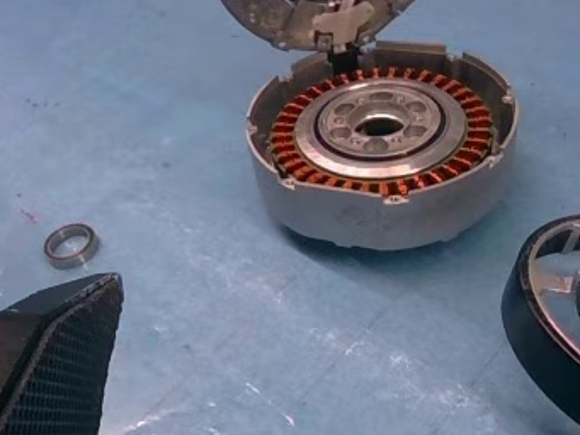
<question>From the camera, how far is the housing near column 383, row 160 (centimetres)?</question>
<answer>about 23.2 centimetres</answer>
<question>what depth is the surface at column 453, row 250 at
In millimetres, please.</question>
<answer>about 238 millimetres</answer>
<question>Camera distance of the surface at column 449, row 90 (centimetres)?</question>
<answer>about 25.8 centimetres</answer>
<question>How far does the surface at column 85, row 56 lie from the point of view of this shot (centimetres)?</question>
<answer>about 38.3 centimetres</answer>
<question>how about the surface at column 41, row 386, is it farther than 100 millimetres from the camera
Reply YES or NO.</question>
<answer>NO</answer>
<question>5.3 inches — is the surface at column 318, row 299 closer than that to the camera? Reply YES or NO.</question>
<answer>NO</answer>
